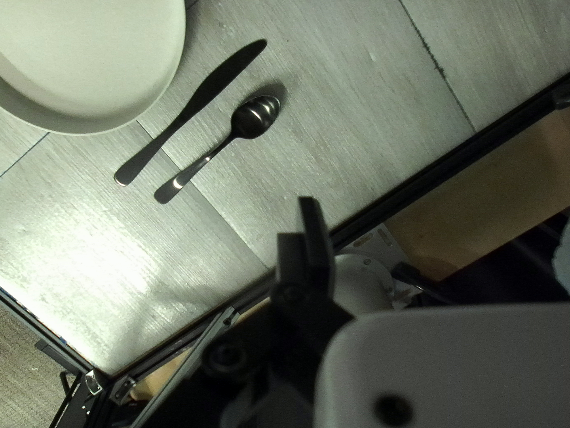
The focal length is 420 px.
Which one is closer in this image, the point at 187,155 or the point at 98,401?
the point at 187,155

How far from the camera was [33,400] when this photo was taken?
6.301 feet

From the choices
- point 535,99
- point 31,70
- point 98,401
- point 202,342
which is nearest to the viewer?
point 31,70

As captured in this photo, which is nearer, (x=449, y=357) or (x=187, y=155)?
(x=449, y=357)

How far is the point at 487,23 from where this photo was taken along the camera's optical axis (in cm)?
47.1

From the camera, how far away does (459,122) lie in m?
0.514

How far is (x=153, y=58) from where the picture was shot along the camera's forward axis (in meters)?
0.460

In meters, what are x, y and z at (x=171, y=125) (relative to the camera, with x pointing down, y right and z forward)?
(-0.103, -0.133, 0.492)

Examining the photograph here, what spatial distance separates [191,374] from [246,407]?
0.051 ft

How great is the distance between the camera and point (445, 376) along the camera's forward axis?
0.240ft

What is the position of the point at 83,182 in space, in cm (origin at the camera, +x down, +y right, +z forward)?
(-3.9, -24.8, 51.5)

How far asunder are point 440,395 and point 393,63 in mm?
466

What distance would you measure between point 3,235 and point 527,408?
2.026 feet

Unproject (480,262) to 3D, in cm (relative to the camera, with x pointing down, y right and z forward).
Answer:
(6.7, 27.2, 61.1)

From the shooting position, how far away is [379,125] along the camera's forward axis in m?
0.509

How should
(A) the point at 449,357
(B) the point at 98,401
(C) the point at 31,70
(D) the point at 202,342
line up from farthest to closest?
(B) the point at 98,401 → (D) the point at 202,342 → (C) the point at 31,70 → (A) the point at 449,357

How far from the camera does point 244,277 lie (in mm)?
584

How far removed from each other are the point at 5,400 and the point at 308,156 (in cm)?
212.3

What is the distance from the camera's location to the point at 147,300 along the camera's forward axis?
0.590 metres

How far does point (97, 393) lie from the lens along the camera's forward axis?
626 millimetres

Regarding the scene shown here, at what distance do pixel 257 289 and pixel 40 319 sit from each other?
31.3cm

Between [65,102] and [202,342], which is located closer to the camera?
[65,102]

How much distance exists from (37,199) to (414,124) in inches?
18.53
